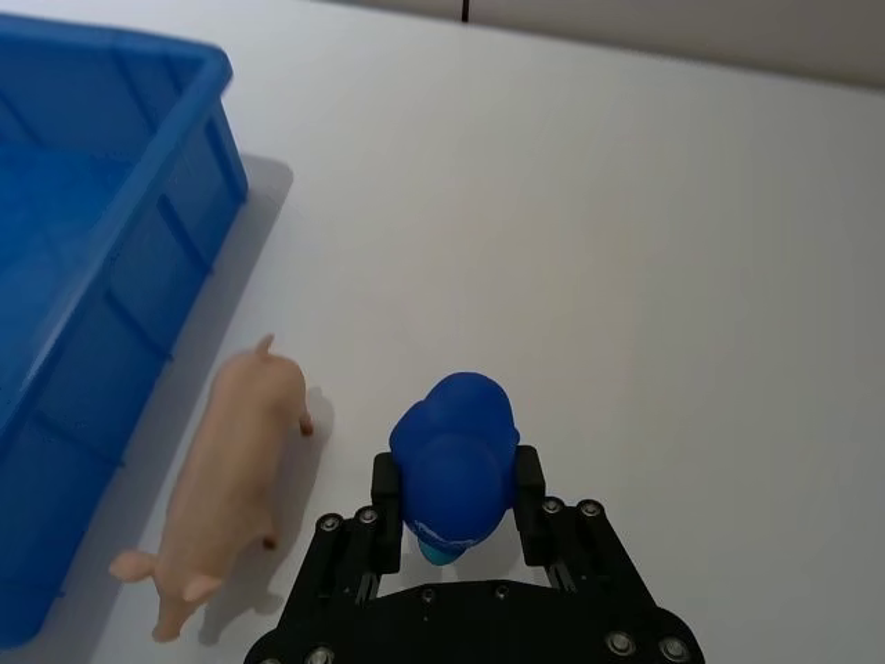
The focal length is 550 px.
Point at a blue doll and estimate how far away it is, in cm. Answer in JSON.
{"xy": [455, 458], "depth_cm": 15.4}
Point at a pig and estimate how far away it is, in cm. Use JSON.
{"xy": [228, 472], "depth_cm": 16.7}
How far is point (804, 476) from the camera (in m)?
0.22
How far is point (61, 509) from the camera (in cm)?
18.4
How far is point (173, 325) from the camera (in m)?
0.23
